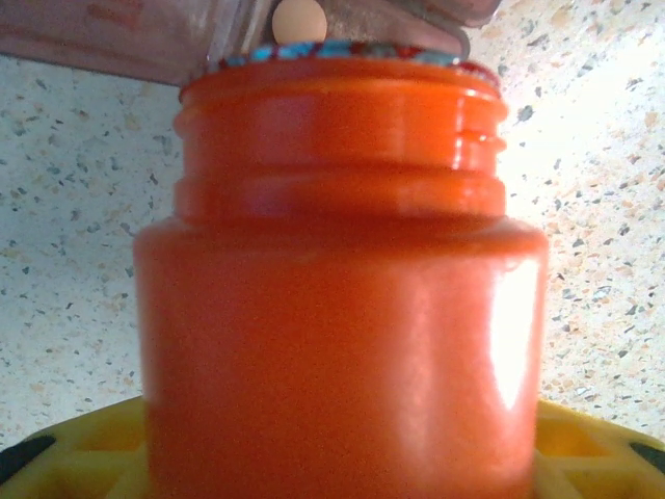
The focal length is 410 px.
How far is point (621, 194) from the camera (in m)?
0.106
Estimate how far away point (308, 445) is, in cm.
4.5
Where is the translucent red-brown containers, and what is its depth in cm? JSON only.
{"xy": [126, 43], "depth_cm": 8.6}
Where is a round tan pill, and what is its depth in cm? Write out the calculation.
Pixel: (299, 19)
Endpoints: (272, 22), (326, 22)
Apparent span = 326 − 272 = 54 px
Physical span ≈ 1.0 cm
Distance from the camera = focal length × physical span / apparent span = 410 × 1.0 / 54 = 7.6 cm
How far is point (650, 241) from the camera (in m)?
0.113
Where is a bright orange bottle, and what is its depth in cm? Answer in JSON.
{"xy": [343, 301], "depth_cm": 4.3}
